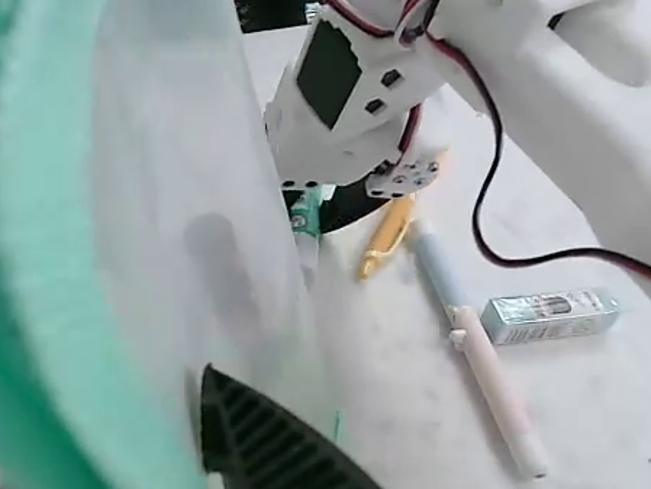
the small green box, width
around 2.0cm
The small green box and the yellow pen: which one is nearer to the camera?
the small green box
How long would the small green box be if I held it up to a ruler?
around 6.1cm
